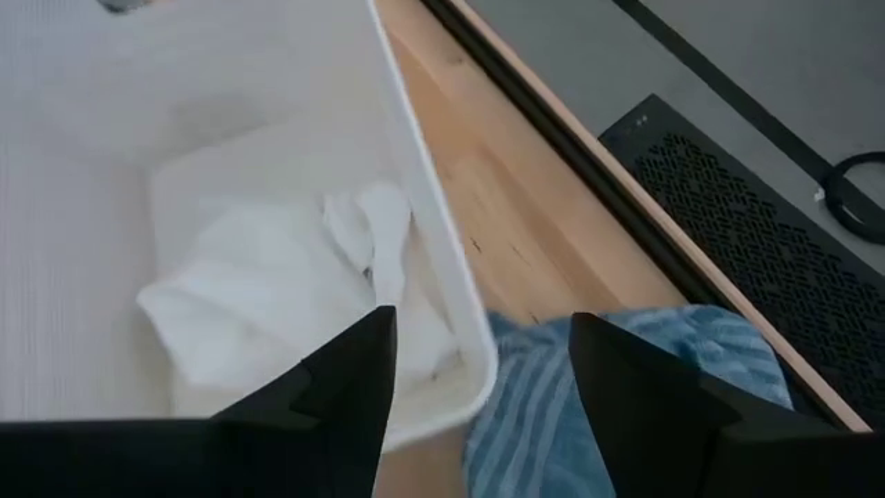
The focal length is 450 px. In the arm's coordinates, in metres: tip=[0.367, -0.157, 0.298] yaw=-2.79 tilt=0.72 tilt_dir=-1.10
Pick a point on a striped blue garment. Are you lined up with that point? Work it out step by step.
Striped blue garment: at (533, 414)
Going straight down, the gripper lands at: (490, 391)
Gap right in the picture: about 0.029 m
Gap up in the picture: about -0.016 m
Picture right, in the arm's axes = (cos(yaw), sin(yaw)) = (cos(-2.79), sin(-2.79)) = (-0.939, -0.344)
Picture up, in the arm's axes = (-sin(yaw), cos(yaw)) = (0.344, -0.939)
Move = gap right * picture right + gap up * picture up = 0.029 * (-0.939, -0.344) + (-0.016) * (0.344, -0.939) = (-0.033, 0.005) m
Goal = tip + move = (0.367, -0.157) + (-0.033, 0.005) = (0.334, -0.152) m
Distance to move = sqrt((-0.033)^2 + 0.005^2) = 0.033 m
Lined up (within 0.02 m)? 0.033 >= 0.02, so no
